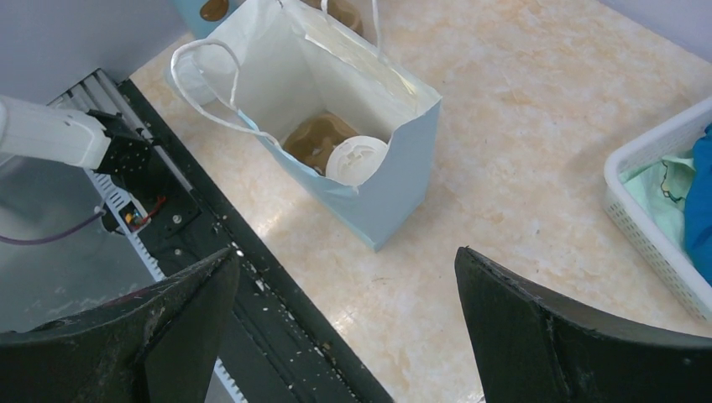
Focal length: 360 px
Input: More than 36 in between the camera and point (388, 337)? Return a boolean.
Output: false
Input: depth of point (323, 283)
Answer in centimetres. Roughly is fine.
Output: 53 cm
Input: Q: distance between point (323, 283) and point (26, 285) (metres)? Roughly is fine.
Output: 0.48 m
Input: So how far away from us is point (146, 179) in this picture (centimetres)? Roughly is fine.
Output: 54 cm
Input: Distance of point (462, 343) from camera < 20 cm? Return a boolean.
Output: false
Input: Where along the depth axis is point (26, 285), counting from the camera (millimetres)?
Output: 575 mm
